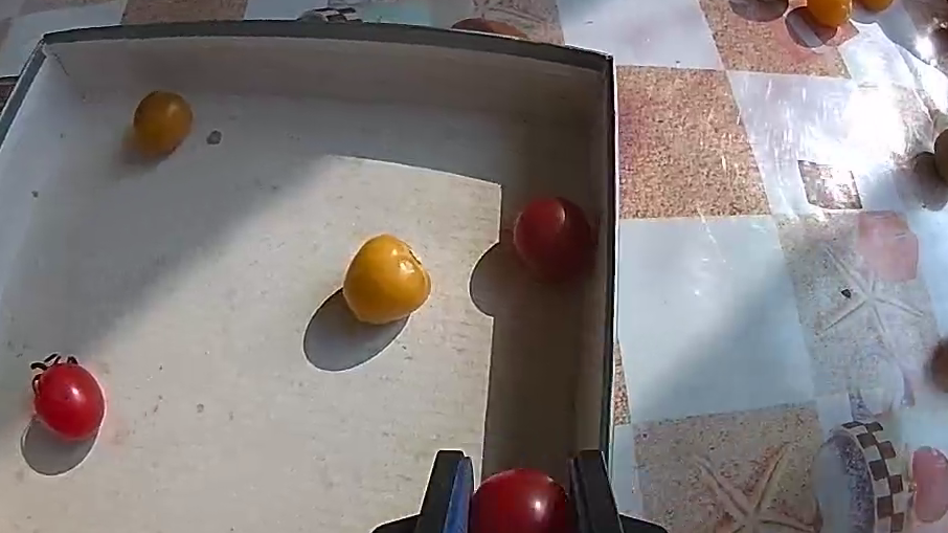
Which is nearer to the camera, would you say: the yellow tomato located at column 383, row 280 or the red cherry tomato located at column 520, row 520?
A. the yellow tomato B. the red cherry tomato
B
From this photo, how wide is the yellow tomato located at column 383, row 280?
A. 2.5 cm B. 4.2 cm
A
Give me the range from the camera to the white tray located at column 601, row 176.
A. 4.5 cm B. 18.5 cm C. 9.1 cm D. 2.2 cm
B
